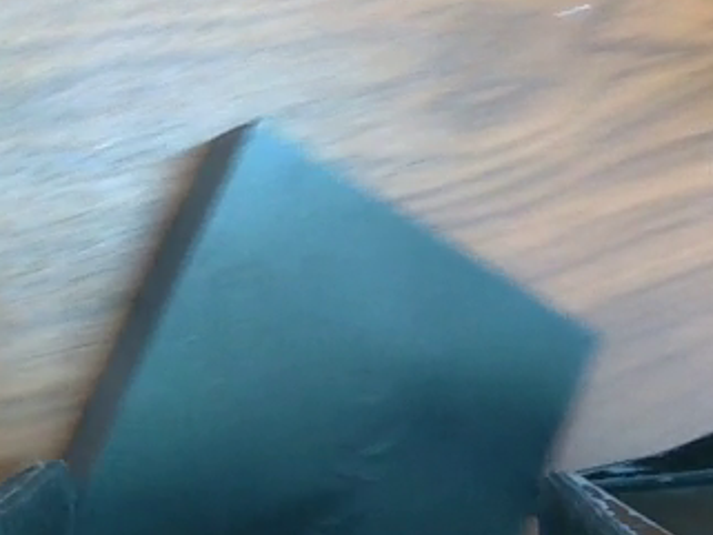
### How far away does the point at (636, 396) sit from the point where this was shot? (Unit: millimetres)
Approximately 246 millimetres

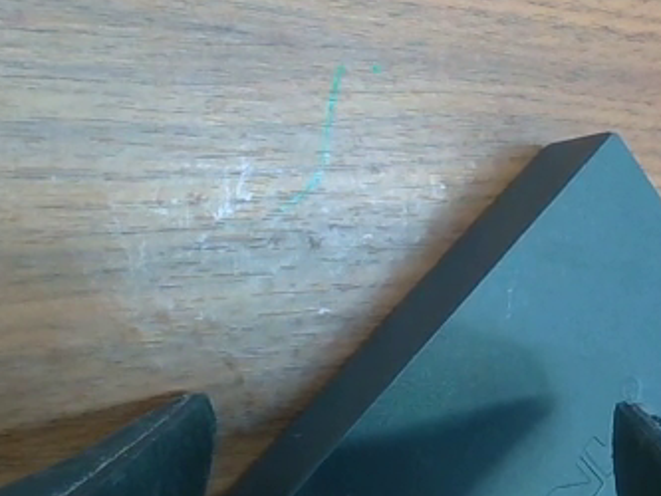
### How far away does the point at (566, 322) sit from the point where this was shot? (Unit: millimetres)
Approximately 157 millimetres

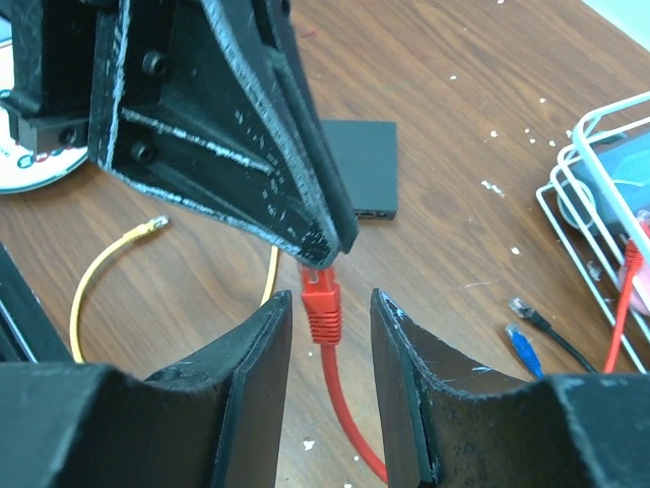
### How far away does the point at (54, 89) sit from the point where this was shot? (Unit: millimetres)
Approximately 115 millimetres

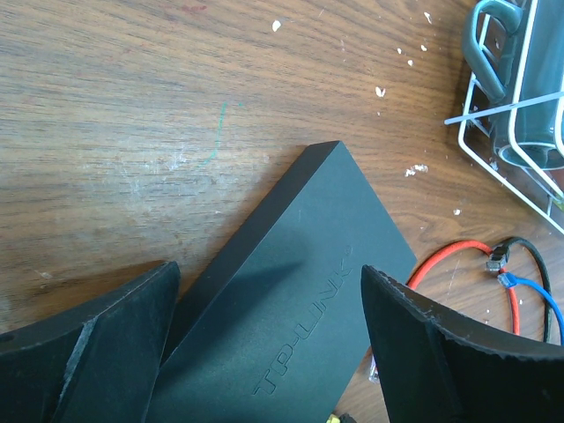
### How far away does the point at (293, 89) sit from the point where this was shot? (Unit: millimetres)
Approximately 185 millimetres

